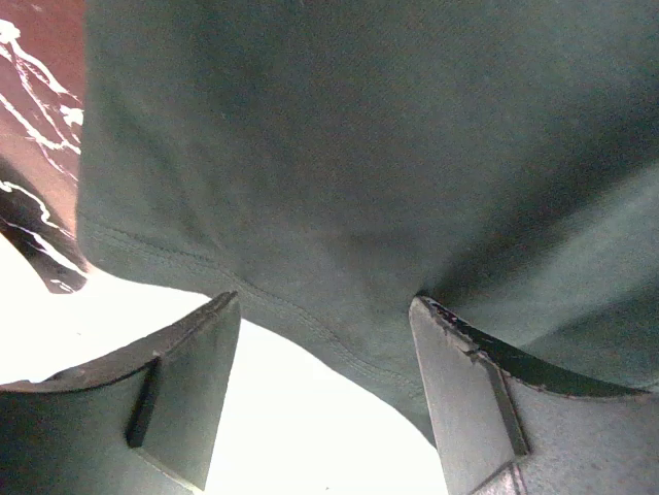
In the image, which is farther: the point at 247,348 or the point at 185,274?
the point at 247,348

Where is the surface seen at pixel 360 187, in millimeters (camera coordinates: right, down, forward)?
(10, -21, 132)

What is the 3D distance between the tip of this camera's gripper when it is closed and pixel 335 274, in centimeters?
1.6

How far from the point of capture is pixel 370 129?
118mm

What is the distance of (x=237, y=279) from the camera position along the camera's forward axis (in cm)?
18.2

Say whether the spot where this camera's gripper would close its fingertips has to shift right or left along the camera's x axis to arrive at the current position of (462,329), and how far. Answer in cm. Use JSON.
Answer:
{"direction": "right", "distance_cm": 3.7}

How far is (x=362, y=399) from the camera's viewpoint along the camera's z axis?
221 millimetres

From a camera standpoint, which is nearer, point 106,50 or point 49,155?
point 106,50

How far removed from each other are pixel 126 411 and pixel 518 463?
6.7 cm

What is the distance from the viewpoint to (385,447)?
0.255 metres

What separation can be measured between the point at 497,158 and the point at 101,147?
13.9cm

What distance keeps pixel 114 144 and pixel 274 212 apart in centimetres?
6.4

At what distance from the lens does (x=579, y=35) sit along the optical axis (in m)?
0.087

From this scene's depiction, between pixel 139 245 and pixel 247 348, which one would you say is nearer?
pixel 139 245

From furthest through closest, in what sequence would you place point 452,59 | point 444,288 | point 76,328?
1. point 76,328
2. point 444,288
3. point 452,59

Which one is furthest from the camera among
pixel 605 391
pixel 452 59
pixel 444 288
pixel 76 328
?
pixel 76 328

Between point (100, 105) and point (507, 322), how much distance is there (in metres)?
0.161

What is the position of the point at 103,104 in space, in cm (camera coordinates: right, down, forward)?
(-7.8, -5.0, 13.6)

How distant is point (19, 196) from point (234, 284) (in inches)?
4.62

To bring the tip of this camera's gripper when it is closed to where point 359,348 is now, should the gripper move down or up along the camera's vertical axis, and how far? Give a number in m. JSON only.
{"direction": "down", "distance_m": 0.025}

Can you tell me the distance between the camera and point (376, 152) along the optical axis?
122 millimetres

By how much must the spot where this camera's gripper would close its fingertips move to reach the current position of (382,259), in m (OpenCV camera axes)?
(0.021, -0.016, 0.000)

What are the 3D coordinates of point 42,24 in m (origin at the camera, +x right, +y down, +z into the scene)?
(-0.086, -0.068, 0.119)

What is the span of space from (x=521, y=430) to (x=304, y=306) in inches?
4.77

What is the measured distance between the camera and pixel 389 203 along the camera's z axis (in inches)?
5.23

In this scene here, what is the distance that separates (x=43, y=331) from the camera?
32.3cm

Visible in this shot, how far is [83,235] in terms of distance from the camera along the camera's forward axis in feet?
0.634
